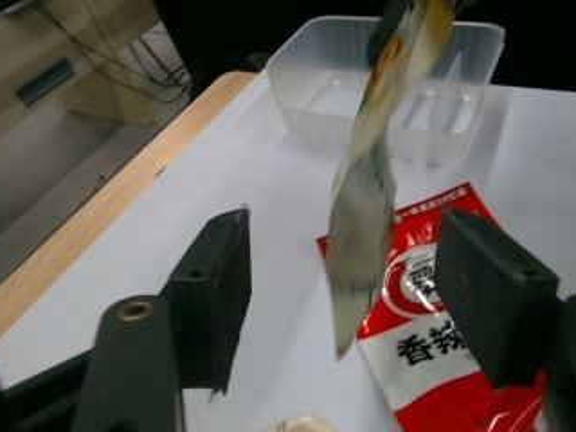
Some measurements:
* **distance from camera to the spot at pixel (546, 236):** 0.33 m
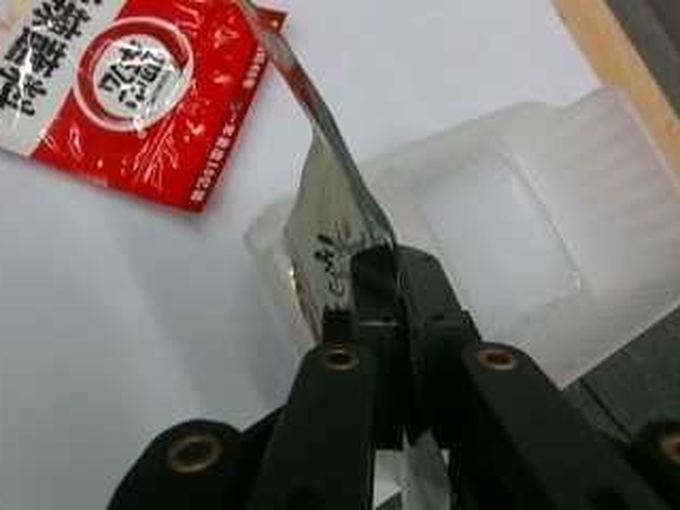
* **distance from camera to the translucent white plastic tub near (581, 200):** 0.31 m
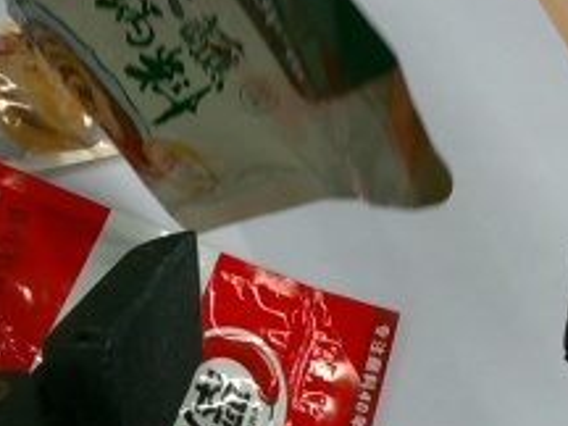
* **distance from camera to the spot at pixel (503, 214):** 0.35 m
